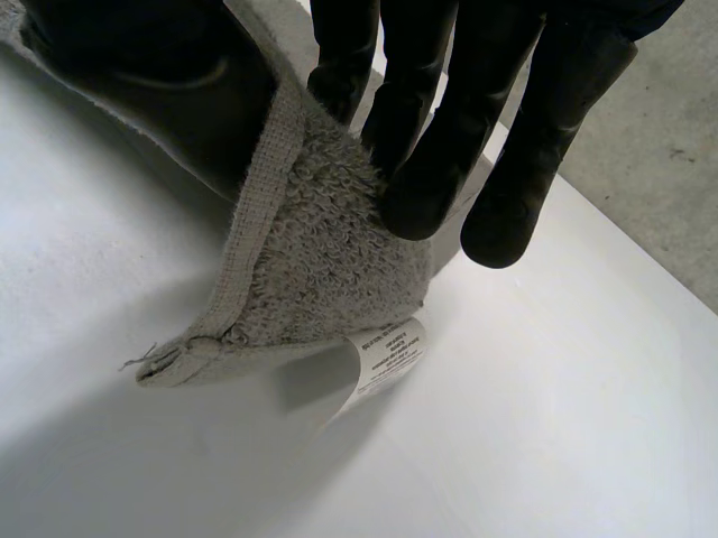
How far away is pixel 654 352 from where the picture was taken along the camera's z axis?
352 mm

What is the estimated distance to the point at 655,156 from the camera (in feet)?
1.772

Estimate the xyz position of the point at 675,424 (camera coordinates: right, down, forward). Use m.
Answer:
(0.216, 0.107, 0.294)

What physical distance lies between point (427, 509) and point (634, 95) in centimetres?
56.8

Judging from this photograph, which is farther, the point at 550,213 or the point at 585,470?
the point at 550,213

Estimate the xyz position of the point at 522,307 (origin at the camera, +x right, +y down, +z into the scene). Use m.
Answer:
(0.109, 0.028, 0.289)

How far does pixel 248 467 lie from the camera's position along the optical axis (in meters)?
0.144

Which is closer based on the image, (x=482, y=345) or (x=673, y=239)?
(x=482, y=345)

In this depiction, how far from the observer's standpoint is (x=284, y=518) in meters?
0.138

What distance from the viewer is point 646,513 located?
0.737 ft

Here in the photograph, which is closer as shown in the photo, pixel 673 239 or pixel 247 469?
pixel 247 469

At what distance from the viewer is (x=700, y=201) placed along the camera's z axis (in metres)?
0.530

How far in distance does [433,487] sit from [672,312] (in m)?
0.409

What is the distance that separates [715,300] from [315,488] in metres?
0.621

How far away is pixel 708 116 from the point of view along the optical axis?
19.78 inches

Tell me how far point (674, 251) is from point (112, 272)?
640 millimetres

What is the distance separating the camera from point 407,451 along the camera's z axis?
0.580ft

